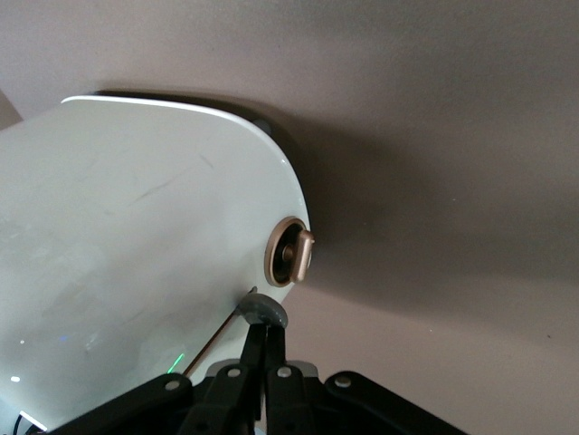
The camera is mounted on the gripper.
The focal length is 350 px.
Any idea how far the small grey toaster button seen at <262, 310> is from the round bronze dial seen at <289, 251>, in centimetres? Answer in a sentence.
The distance of the small grey toaster button seen at <262, 310> from the round bronze dial seen at <289, 251> is about 4.4 centimetres.
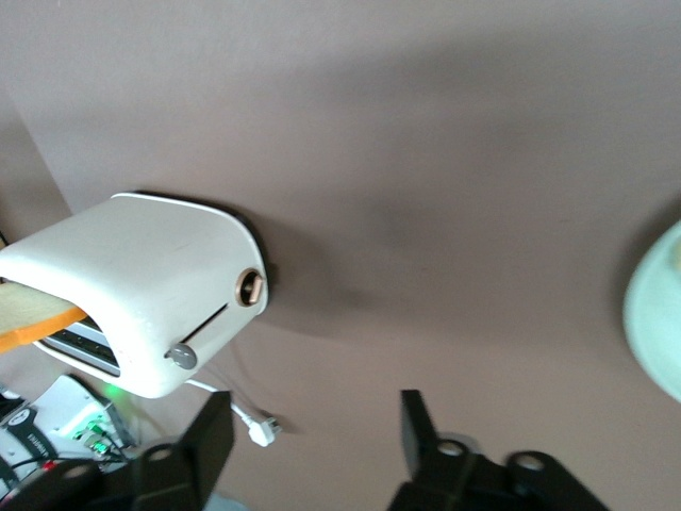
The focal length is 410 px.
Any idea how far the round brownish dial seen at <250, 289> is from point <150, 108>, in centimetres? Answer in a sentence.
The distance of the round brownish dial seen at <250, 289> from point <150, 108> is about 20.9 centimetres.
